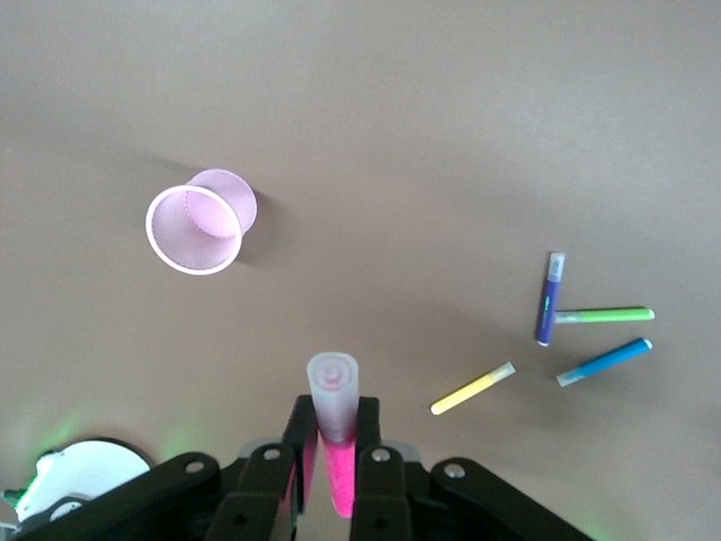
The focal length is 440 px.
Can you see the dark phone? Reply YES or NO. NO.
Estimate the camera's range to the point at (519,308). ~57.3 centimeters.
